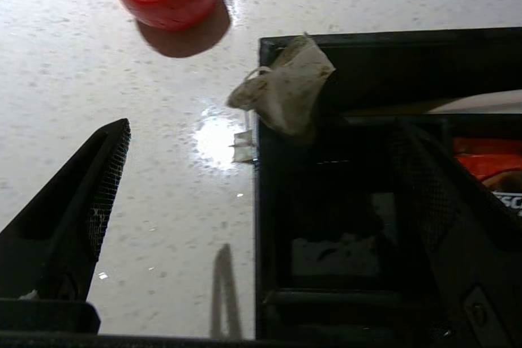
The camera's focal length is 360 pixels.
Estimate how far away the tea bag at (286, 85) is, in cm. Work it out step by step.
Actual size ≈ 3.9 cm
Opposite edges: (267, 124), (311, 39)
Apparent size = √((311 − 267)² + (124 − 39)²) = 96 px
Depth = focal length × actual size / apparent size = 360 × 3.9 / 96 = 14.6 cm
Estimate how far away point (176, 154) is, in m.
0.249
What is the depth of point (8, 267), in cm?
6.9
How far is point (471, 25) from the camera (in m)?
0.248
